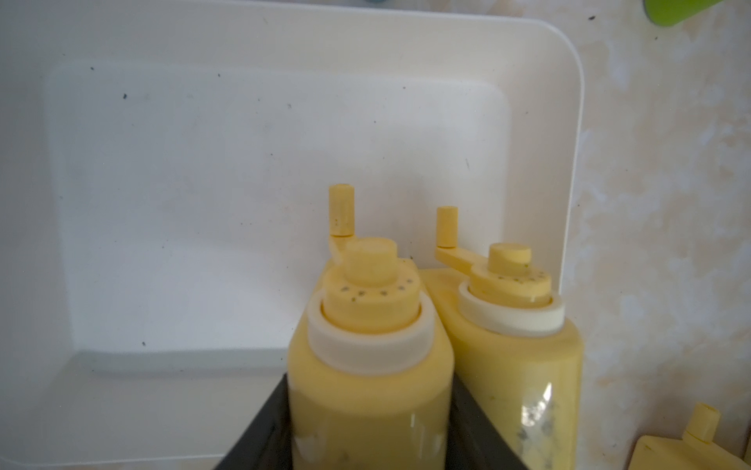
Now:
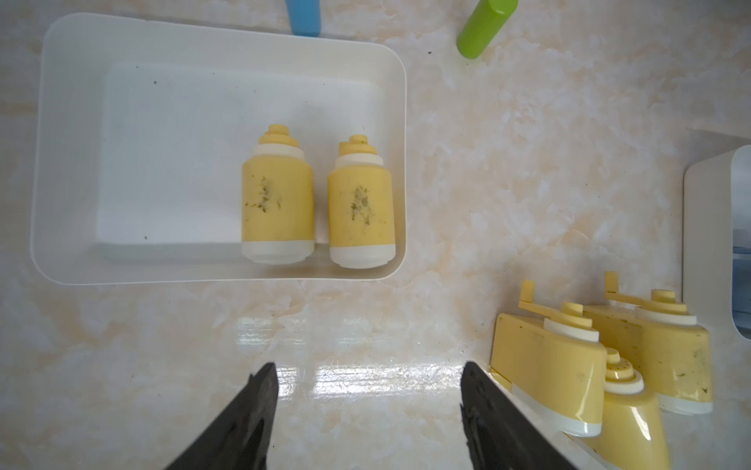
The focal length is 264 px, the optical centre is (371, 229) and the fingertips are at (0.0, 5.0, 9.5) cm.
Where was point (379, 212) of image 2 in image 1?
[570, 439]
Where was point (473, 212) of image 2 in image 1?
[625, 294]
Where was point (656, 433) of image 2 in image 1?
out of view
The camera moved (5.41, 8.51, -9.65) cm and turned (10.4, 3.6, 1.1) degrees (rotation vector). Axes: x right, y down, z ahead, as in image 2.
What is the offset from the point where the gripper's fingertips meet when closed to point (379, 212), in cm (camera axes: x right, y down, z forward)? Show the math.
Match in image 1: (570, 439)
Lens distortion: small
Without the rotation = (570, 439) rotated by (-10.4, -3.6, -1.1) degrees = (583, 513)
Disparity in y = 513 - 212 = 301 px
Pixels from centre = 513 - 229 = 284 px
Depth = (focal length * move down - pixels from centre * move ahead) / disparity = (264 * 8.51 - 284 * (-9.65)) / 301 = (2246.64 - (-2740.6)) / 301 = 4987.24 / 301 = 16.6 cm
Right of the camera = (x - centre x) * depth / focal length = (379 - 371) * 16.6 / 264 = 0.5 cm
Down from the camera = (y - centre y) * depth / focal length = (212 - 229) * 16.6 / 264 = -1.1 cm
Offset = (right, down, depth) - fingertips = (0.5, -1.1, 16.6) - (0.0, 5.0, 9.5) = (0.5, -6.1, 7.1) cm
Is that point where the fingertips would close? no
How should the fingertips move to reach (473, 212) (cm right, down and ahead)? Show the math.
Match in image 1: (625, 294)
Lens distortion: small
Without the rotation = (625, 294) rotated by (-10.4, -3.6, -1.1) degrees = (610, 337)
Disparity in x = 610 - 473 = 137 px
Pixels from centre = 610 - 371 = 239 px
Depth = (focal length * move right - pixels from centre * move ahead) / disparity = (264 * 5.41 - 239 * (-9.65)) / 137 = (1428.24 - (-2306.35)) / 137 = 3734.59 / 137 = 27.3 cm
Right of the camera ≈ 10.5 cm
Down from the camera ≈ -1.6 cm
Offset = (right, down, depth) - fingertips = (10.5, -1.6, 27.3) - (0.0, 5.0, 9.5) = (10.5, -6.6, 17.8) cm
Is that point where the fingertips would close? no
